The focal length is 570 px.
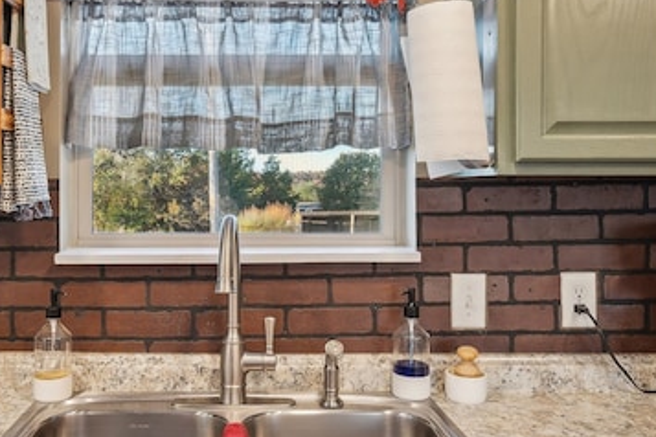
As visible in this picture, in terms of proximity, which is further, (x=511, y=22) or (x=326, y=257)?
(x=326, y=257)

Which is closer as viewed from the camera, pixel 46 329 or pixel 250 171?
pixel 46 329

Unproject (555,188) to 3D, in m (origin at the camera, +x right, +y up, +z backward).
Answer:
(0.57, 0.08, -1.57)

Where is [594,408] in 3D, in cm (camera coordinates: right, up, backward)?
(59, -43, -141)

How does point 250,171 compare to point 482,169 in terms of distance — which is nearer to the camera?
point 482,169

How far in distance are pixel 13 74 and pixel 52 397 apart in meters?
0.74

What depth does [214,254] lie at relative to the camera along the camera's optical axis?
145 cm

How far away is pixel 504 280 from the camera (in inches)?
61.3

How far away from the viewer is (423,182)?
153 centimetres

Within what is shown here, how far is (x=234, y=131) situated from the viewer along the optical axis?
152 cm

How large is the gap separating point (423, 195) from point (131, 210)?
794mm

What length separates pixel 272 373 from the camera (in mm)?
1422

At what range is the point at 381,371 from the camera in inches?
57.1

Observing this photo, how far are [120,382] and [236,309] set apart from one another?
36cm

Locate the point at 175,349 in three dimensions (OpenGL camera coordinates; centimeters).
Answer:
(-40, -34, -143)

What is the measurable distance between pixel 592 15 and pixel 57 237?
4.26 ft

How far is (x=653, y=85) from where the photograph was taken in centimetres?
126

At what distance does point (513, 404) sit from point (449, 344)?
0.66ft

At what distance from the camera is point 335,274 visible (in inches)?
59.1

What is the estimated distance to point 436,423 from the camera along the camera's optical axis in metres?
1.29

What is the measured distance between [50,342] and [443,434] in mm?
916
